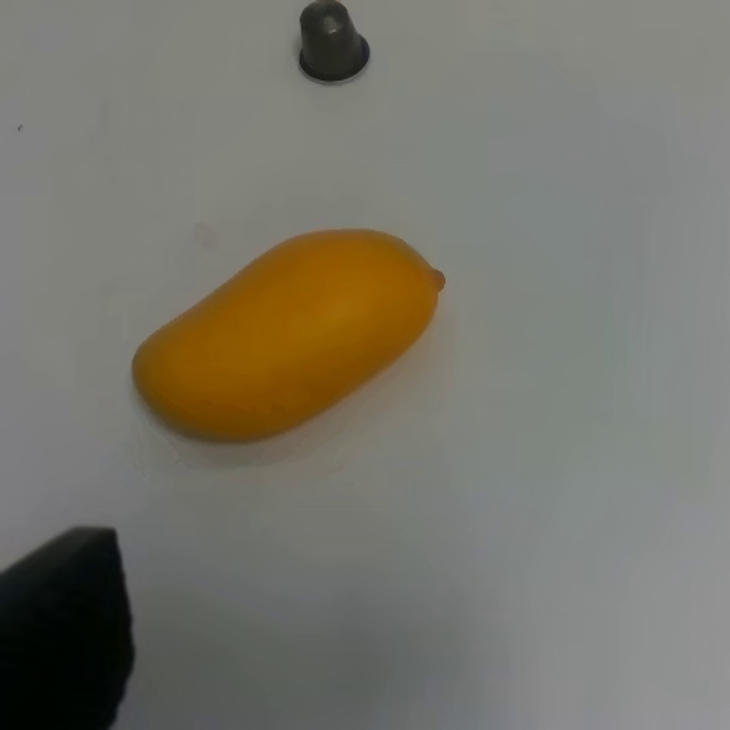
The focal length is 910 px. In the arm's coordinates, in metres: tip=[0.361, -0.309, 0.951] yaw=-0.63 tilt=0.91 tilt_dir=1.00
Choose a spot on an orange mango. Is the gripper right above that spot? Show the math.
Orange mango: at (286, 335)
Spot straight below the gripper: below the image
Offset right in the image ~ -0.088 m
Offset up in the image ~ 0.146 m
Image right, in the arm's axes = (cos(yaw), sin(yaw)) = (cos(-0.63), sin(-0.63)) = (0.808, -0.589)
Image up, in the arm's axes = (-sin(yaw), cos(yaw)) = (0.589, 0.808)
Move = offset right * image right + offset up * image up = -0.088 * (0.808, -0.589) + 0.146 * (0.589, 0.808) = (0.015, 0.170) m
Goal = tip + move = (0.361, -0.309) + (0.015, 0.170) = (0.376, -0.139) m
Distance to move = sqrt(0.015**2 + 0.170**2) = 0.171 m
Lined up (within 0.02 m)? 0.171 >= 0.02, so no
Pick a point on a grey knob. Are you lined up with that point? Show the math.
Grey knob: at (333, 38)
Spot straight below the gripper: below the image
Offset right in the image ~ -0.087 m
Offset up in the image ~ 0.324 m
Image right, in the arm's axes = (cos(yaw), sin(yaw)) = (cos(-0.63), sin(-0.63)) = (0.808, -0.589)
Image up, in the arm's axes = (-sin(yaw), cos(yaw)) = (0.589, 0.808)
Move = offset right * image right + offset up * image up = -0.087 * (0.808, -0.589) + 0.324 * (0.589, 0.808) = (0.121, 0.313) m
Goal = tip + move = (0.361, -0.309) + (0.121, 0.313) = (0.482, 0.004) m
Distance to move = sqrt(0.121**2 + 0.313**2) = 0.336 m
Lined up (within 0.02 m)? 0.336 >= 0.02, so no
